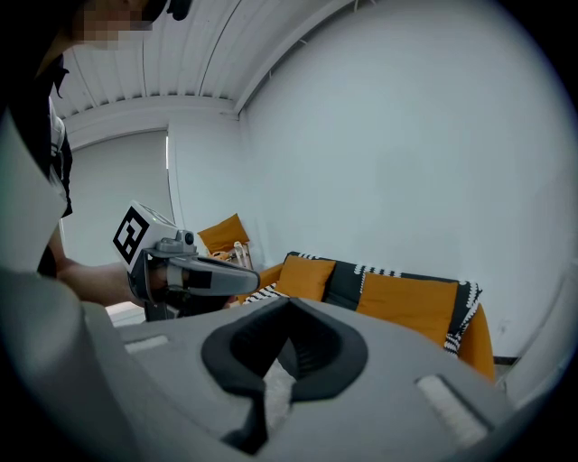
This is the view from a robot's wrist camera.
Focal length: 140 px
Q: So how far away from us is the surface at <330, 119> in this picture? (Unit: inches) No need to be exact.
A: It's 31 in away.
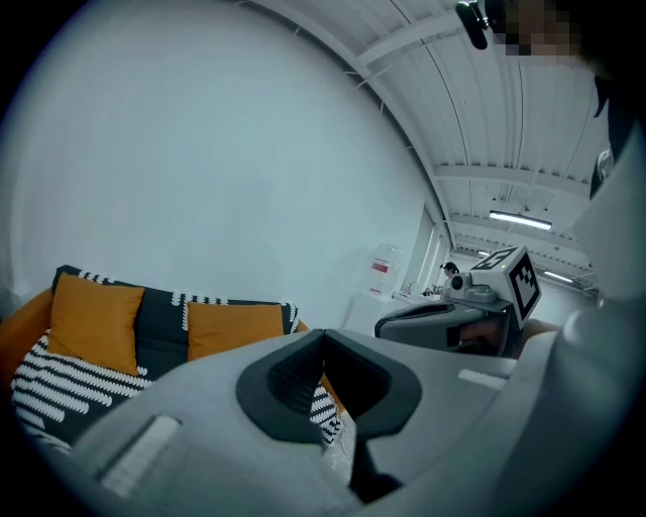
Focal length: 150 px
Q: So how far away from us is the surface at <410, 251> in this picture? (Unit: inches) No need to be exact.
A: It's 88 in away.
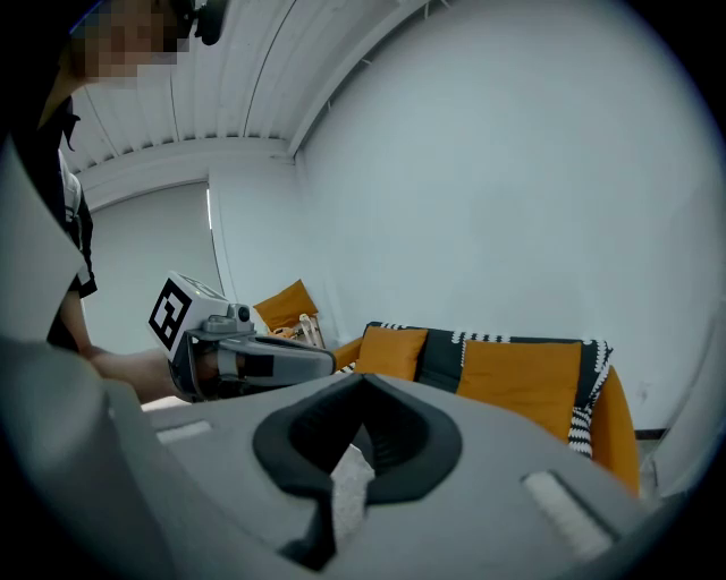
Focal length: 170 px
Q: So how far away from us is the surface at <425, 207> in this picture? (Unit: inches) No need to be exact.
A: It's 33 in away.
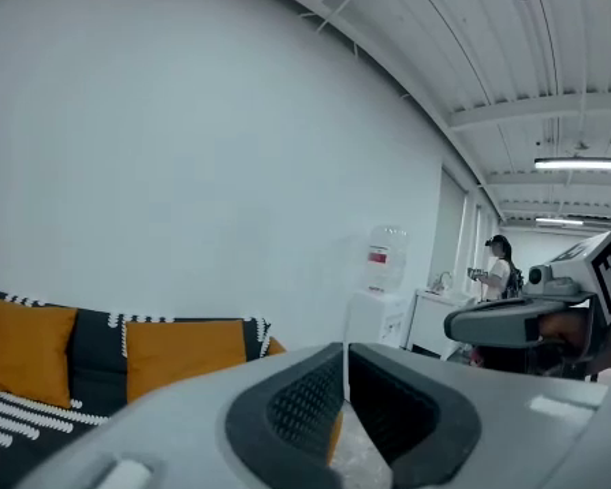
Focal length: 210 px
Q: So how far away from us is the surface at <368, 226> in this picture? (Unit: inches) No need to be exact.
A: It's 60 in away.
